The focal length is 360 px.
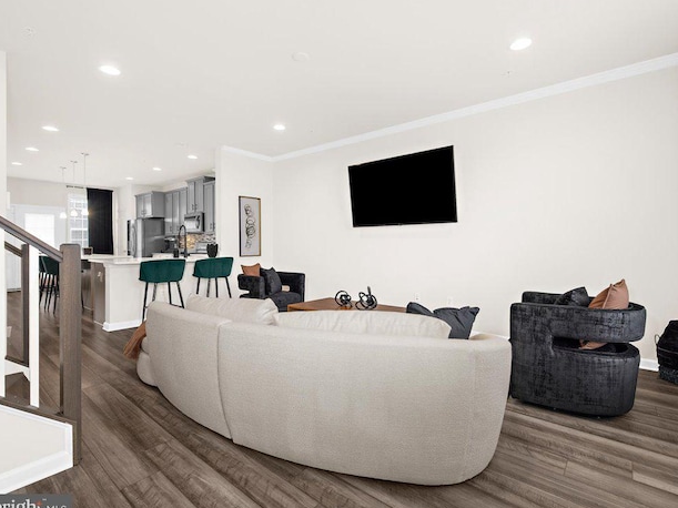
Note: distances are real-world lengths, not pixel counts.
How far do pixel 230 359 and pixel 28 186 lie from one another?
9.60 meters

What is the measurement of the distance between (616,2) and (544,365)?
8.15ft

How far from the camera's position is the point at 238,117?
4.44 metres

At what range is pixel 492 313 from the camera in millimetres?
4116

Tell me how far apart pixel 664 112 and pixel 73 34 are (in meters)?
4.91

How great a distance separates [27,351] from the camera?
2.52 metres

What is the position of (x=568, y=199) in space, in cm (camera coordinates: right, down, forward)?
(233, -55, 360)

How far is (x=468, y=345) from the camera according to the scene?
59.2 inches

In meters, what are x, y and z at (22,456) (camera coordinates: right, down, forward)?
(-1.49, 0.95, 1.67)

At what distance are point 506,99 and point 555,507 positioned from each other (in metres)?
3.82

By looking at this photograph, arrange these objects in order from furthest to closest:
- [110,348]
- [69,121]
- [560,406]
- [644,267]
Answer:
1. [69,121]
2. [110,348]
3. [644,267]
4. [560,406]

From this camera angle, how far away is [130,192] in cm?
935

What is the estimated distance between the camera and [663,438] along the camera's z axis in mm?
2079

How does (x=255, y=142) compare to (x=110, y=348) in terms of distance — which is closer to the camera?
(x=110, y=348)

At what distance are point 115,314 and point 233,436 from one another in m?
3.63

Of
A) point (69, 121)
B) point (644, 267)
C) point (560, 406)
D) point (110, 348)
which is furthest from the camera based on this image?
point (69, 121)

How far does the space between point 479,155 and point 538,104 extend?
754mm

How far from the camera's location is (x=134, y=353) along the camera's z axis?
2.98 m

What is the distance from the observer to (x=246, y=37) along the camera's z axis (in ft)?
9.06

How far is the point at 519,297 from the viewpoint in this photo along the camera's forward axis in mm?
3917

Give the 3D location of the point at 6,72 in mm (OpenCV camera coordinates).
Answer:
(-2917, -1589, 3144)

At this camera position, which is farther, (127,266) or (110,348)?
(127,266)

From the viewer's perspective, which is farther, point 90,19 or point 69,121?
point 69,121
